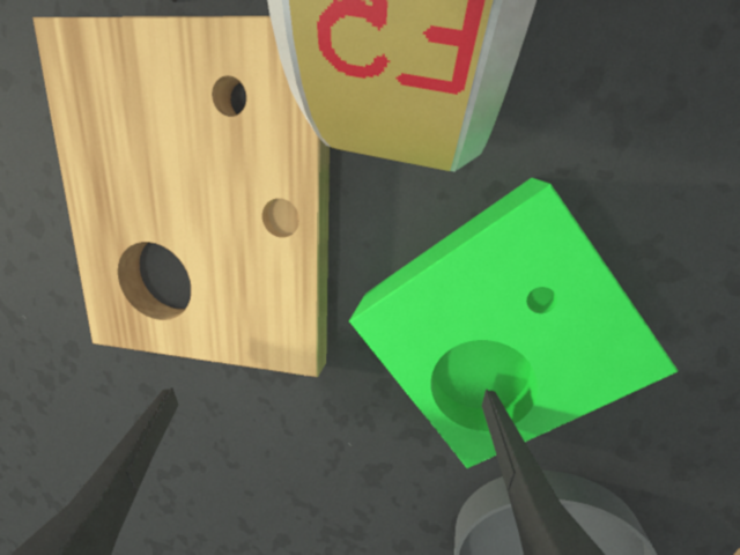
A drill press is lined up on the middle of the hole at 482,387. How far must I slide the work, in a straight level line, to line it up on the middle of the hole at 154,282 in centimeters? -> 11.9
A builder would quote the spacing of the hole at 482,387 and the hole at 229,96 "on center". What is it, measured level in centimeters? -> 11.5
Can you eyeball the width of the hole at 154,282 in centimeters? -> 3.0
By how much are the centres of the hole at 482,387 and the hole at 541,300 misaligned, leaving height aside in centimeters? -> 3.1
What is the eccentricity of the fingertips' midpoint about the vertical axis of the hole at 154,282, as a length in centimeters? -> 7.7
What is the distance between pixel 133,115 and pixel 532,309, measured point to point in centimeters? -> 13.7
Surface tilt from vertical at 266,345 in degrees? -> 90
